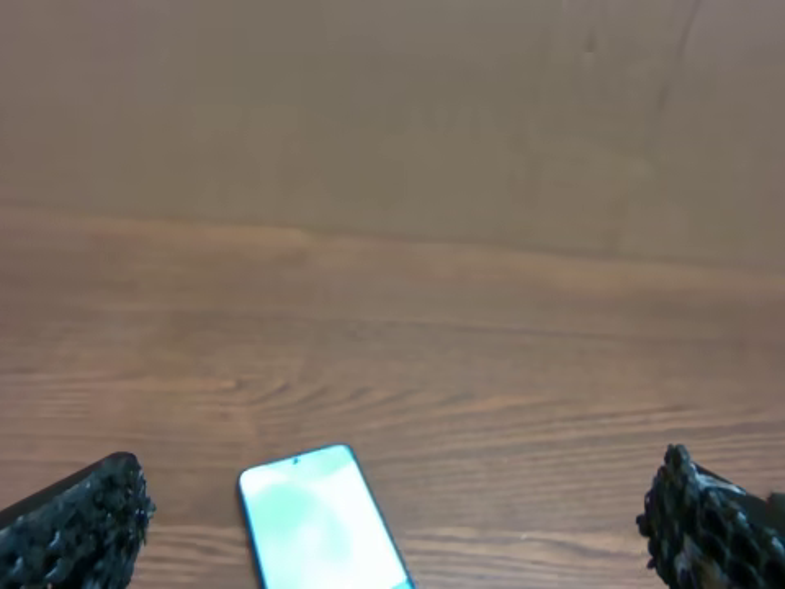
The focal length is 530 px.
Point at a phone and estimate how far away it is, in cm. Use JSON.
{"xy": [324, 545], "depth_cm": 29.9}
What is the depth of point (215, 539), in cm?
30.2
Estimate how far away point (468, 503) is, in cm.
34.3
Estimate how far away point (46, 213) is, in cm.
57.7
